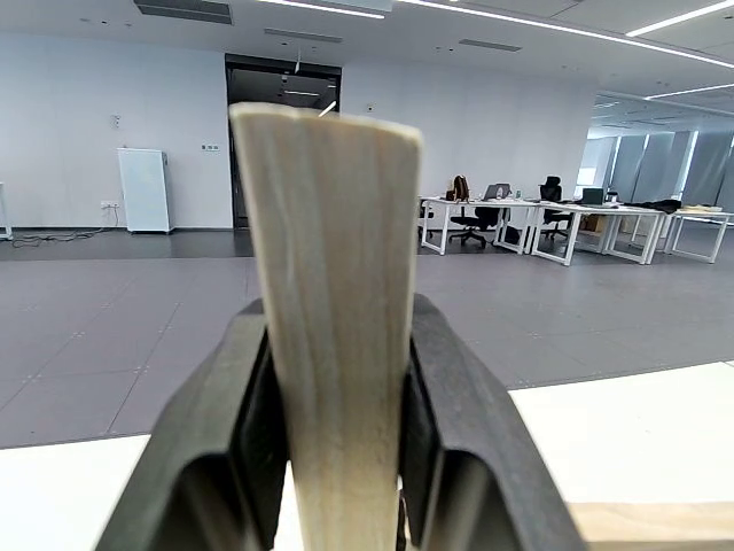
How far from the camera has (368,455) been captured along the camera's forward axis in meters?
0.07

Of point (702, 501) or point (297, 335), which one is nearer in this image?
point (297, 335)

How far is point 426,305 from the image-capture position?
0.250 feet

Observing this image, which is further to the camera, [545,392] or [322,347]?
[545,392]

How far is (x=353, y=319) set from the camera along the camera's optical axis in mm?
61

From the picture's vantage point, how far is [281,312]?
60 millimetres

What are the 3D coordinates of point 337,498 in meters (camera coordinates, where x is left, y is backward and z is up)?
(0.005, -0.076, -0.046)

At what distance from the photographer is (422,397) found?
0.06 metres

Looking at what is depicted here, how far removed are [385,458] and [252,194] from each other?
0.06 m

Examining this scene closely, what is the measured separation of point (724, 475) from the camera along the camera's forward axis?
393 mm

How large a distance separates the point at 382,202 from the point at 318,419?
0.04 m

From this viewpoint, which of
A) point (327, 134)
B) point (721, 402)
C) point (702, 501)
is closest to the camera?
point (327, 134)

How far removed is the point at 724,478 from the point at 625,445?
0.10 meters

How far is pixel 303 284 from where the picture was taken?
0.193ft

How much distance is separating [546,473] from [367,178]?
0.05m

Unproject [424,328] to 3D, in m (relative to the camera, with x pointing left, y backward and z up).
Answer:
(-0.013, -0.070, -0.008)

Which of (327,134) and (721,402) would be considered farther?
(721,402)

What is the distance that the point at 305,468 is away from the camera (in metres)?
0.07

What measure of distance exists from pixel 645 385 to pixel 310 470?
27.44 inches

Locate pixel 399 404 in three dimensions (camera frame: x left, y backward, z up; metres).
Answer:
(-0.007, -0.067, -0.022)

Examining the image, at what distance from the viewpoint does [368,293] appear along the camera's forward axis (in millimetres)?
60

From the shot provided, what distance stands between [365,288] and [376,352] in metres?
0.01

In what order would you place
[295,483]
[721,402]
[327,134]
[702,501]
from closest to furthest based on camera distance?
[327,134] → [295,483] → [702,501] → [721,402]
